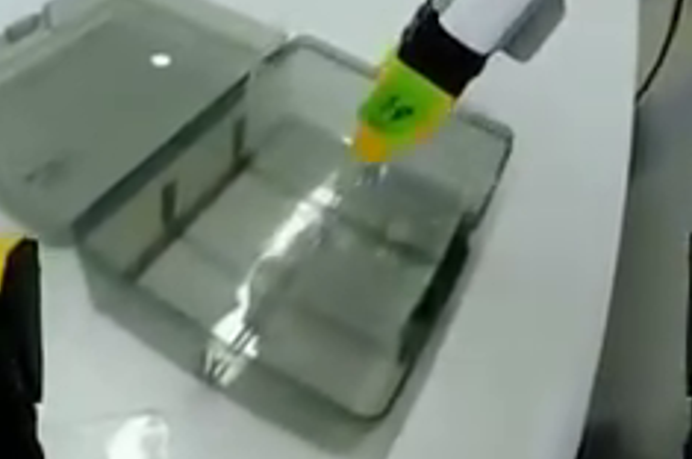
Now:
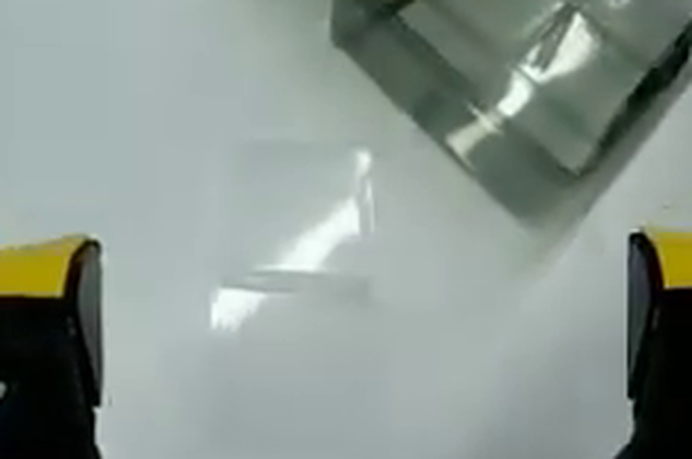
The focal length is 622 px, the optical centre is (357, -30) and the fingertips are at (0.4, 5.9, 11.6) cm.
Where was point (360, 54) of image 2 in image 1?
[123, 318]
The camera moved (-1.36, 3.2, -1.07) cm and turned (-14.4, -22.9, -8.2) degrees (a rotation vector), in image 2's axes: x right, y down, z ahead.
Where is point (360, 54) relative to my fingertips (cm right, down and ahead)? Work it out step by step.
Same point in image 1: (123, 318)
Lens distortion: too large to triangulate
Depth ≈ 23.7 cm
Right of the camera = (x − centre x) × depth ÷ focal length = (360 − 357) × 23.7 ÷ 622 = 0.1 cm
Down from the camera = (y − centre y) × depth ÷ focal length = (54 − (-30)) × 23.7 ÷ 622 = 3.2 cm
From the fingertips = (right, down, depth) − fingertips = (0.1, 3.2, 23.7) − (0.4, 5.9, 11.6) = (-0.3, -2.7, 12.1) cm
If I closed now, would that point be between the fingertips? no
